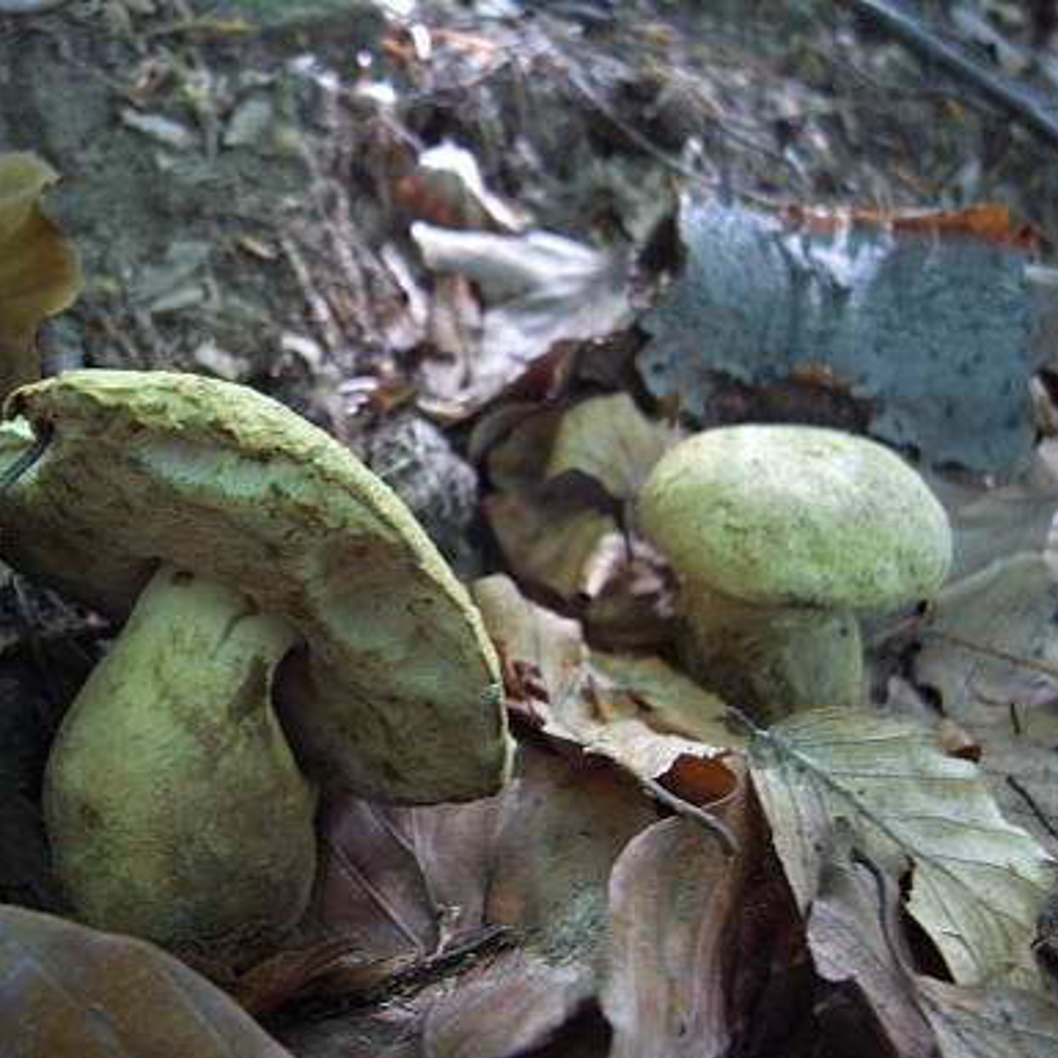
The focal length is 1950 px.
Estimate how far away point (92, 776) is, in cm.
30.2
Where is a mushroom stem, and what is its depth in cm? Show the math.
Location: (185, 779)
Edge pixels: (177, 567), (190, 957)
Size in the image = sqrt((190 - 177)**2 + (957 - 567)**2) = 390 px
Physical size ~ 6.1 cm
Depth = focal length * physical size / size in the image = 1950 * 6.1 / 390 = 30.5 cm
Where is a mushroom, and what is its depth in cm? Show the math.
Location: (229, 647)
Edge pixels: (136, 372), (295, 921)
Size in the image = sqrt((295 - 136)**2 + (921 - 372)**2) = 572 px
Physical size ~ 8.8 cm
Depth = focal length * physical size / size in the image = 1950 * 8.8 / 572 = 30.0 cm
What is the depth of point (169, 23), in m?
0.423
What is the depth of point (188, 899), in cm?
30.3
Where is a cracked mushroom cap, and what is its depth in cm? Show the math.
Location: (281, 553)
Edge pixels: (39, 383), (507, 751)
Size in the image = sqrt((507 - 39)**2 + (751 - 383)**2) = 595 px
Physical size ~ 8.7 cm
Depth = focal length * physical size / size in the image = 1950 * 8.7 / 595 = 28.5 cm
